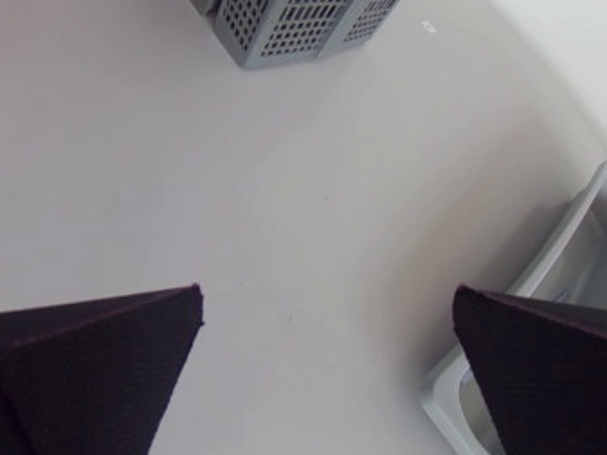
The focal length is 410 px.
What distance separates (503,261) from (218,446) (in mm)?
247

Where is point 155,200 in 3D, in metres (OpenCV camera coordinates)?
(-0.079, -0.013, 0.209)

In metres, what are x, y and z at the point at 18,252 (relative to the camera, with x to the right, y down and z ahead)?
(-0.141, 0.016, 0.167)

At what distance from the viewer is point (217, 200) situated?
22.4 centimetres

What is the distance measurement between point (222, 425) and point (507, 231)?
26.8 cm

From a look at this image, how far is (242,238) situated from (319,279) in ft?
0.161

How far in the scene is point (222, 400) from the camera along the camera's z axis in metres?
0.182

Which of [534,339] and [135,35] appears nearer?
[534,339]

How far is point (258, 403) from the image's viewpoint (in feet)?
0.617

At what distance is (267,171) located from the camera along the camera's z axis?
0.246m

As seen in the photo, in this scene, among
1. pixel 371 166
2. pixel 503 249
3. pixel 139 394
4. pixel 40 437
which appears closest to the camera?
pixel 40 437

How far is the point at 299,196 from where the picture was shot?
9.74 inches

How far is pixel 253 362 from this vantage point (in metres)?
0.196

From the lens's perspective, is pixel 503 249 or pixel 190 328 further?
pixel 503 249

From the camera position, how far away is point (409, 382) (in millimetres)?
224

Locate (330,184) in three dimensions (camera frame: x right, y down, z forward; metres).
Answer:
(0.017, -0.028, 0.261)

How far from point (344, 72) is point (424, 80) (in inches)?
3.66

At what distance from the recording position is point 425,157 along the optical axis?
0.312m

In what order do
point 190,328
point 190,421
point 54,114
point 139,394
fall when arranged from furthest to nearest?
point 54,114
point 190,421
point 190,328
point 139,394

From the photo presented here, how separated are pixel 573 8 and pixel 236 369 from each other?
0.682 meters

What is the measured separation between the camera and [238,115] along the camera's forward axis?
0.833 ft

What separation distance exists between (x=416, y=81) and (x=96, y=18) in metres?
0.281

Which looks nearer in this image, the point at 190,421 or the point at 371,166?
the point at 190,421
